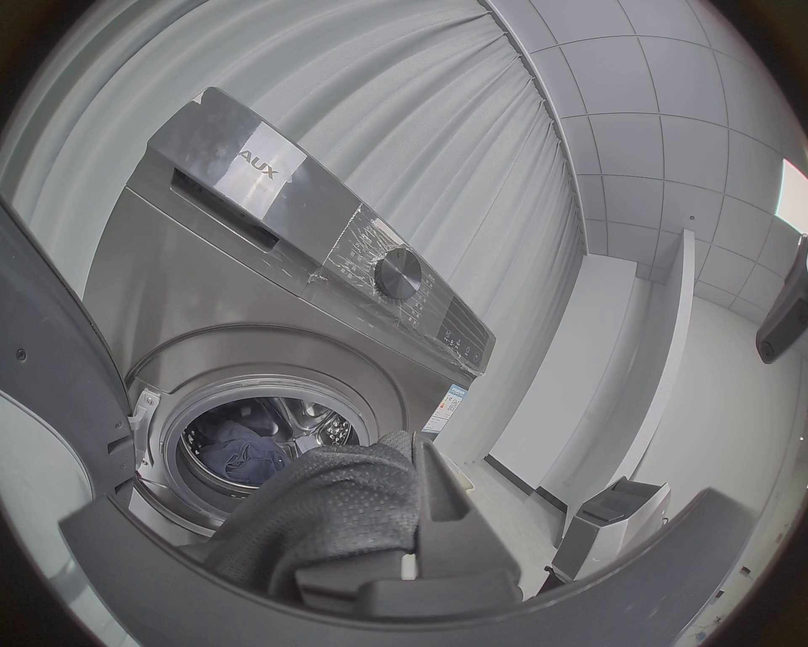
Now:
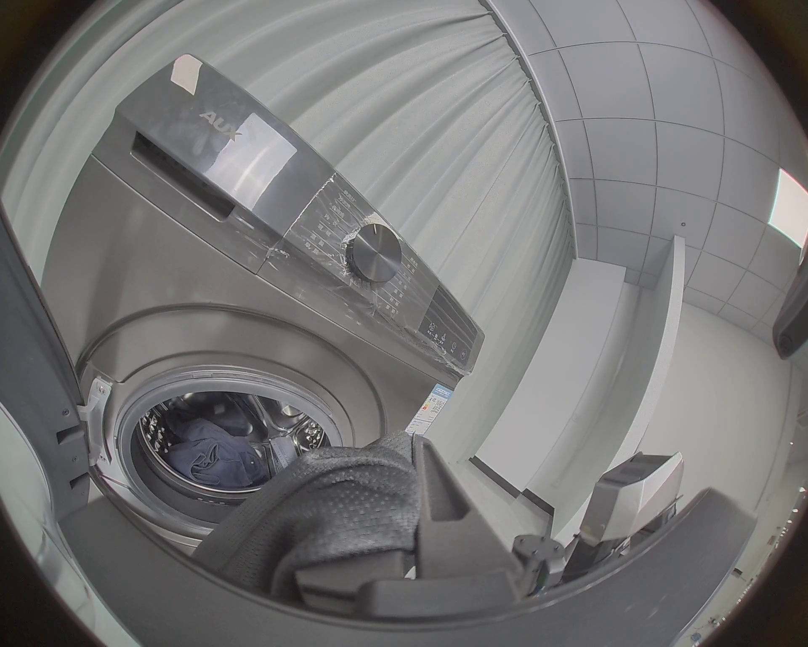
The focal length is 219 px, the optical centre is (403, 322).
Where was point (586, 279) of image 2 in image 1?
[597, 275]
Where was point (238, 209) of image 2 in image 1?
[281, 241]
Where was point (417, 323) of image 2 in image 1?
[435, 331]
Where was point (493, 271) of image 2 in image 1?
[504, 271]
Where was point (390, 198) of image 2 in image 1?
[401, 206]
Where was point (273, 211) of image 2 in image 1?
[311, 242]
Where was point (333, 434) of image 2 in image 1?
[362, 431]
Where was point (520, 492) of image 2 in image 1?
[534, 489]
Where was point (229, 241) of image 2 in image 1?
[275, 269]
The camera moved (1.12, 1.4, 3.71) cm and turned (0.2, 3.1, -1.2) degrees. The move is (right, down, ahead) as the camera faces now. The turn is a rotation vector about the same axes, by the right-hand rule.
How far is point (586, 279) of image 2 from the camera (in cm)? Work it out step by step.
Same point in image 1: (597, 275)
Lens distortion: too large to triangulate
Depth by eye ≈ 231.7 cm
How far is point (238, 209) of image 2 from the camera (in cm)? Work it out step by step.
Same point in image 1: (281, 241)
Lens distortion: too large to triangulate
Depth by eye ≈ 13.6 cm
